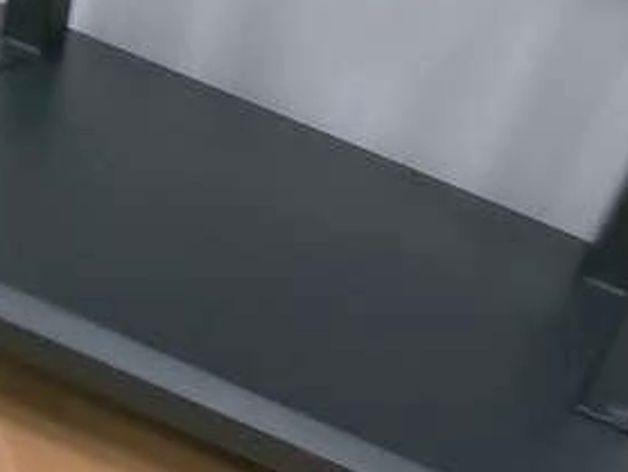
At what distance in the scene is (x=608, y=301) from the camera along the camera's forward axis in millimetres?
683

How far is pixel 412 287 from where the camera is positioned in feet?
1.995

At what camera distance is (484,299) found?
0.626 m

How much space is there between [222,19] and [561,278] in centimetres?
39.9

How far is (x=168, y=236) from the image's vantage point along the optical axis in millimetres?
572

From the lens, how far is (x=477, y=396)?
1.681 feet

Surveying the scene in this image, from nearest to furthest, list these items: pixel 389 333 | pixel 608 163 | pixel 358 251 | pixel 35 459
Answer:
pixel 35 459 → pixel 389 333 → pixel 358 251 → pixel 608 163

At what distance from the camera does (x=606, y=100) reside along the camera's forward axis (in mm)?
793

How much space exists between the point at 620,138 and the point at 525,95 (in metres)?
0.094

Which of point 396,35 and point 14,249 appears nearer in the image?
point 14,249

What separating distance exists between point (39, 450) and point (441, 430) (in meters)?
0.224

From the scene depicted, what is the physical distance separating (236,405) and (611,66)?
1.667ft

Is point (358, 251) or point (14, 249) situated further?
point (358, 251)

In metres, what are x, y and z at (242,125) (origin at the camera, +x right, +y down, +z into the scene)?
(-0.060, -0.093, 0.779)

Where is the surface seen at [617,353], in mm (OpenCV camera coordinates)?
(182, 70, 515)

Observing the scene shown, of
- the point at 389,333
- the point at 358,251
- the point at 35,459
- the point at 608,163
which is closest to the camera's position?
the point at 35,459

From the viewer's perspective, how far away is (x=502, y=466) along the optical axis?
459mm

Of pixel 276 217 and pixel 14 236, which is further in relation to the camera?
pixel 276 217

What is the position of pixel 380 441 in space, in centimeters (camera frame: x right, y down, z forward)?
(3.5, 10.7, 44.9)

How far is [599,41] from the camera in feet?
2.553

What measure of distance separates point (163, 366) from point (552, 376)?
25.5 cm

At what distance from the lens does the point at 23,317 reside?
45.8cm

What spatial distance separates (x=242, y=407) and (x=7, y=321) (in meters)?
0.127
